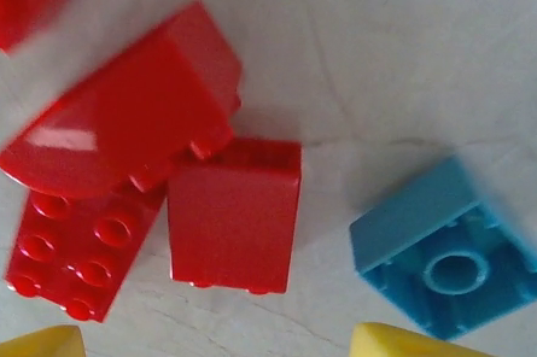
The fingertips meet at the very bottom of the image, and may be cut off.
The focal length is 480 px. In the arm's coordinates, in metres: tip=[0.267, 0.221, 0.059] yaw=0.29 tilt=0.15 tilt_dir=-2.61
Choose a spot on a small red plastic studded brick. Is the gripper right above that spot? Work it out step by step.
Small red plastic studded brick: pixel (233, 202)
Going straight down, the gripper lands at: (233, 248)
Offset right in the picture ≈ 0.000 m
Offset up in the picture ≈ 0.015 m
Picture right, in the arm's axes = (cos(yaw), sin(yaw)) = (cos(0.29), sin(0.29)) = (0.958, 0.286)
Picture up, in the arm's axes = (-sin(yaw), cos(yaw)) = (-0.286, 0.958)
Move = offset right × picture right + offset up × picture up = 0.000 × (0.958, 0.286) + 0.015 × (-0.286, 0.958) = (-0.004, 0.014) m
Target = tip + move = (0.267, 0.221) + (-0.004, 0.014) = (0.263, 0.235) m
Length of the move = √((-0.004)² + 0.014²) = 0.015 m
Lined up (within 0.02 m)? 0.015 < 0.02, so yes
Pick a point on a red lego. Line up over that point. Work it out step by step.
Red lego: pixel (158, 103)
Going straight down, the gripper lands at: (233, 248)
Offset right in the picture ≈ -0.013 m
Offset up in the picture ≈ 0.045 m
Picture right, in the arm's axes = (cos(yaw), sin(yaw)) = (cos(0.29), sin(0.29)) = (0.958, 0.286)
Picture up, in the arm's axes = (-sin(yaw), cos(yaw)) = (-0.286, 0.958)
Move = offset right × picture right + offset up × picture up = -0.013 × (0.958, 0.286) + 0.045 × (-0.286, 0.958) = (-0.025, 0.039) m
Target = tip + move = (0.267, 0.221) + (-0.025, 0.039) = (0.242, 0.260) m
Length of the move = √((-0.025)² + 0.039²) = 0.046 m
Lined up before the move (within 0.02 m)? 0.046 ≥ 0.02, so no
